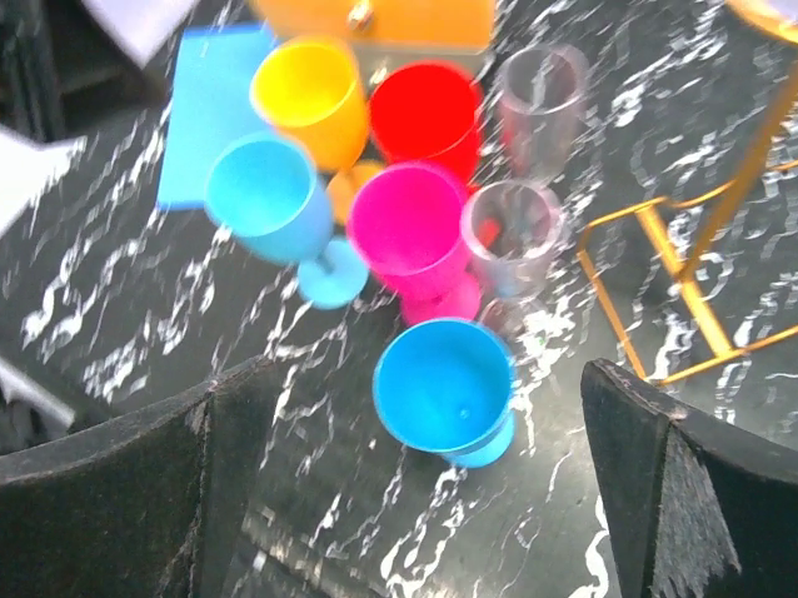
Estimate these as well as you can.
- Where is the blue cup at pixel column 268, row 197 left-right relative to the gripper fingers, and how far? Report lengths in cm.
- Approximately 14.4 cm to the left.
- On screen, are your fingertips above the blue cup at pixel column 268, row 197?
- No.
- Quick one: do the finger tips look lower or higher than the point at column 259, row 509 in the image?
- The finger tips are higher in the image.
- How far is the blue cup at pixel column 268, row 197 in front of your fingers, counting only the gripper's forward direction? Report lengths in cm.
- 27.9 cm in the pointing direction.
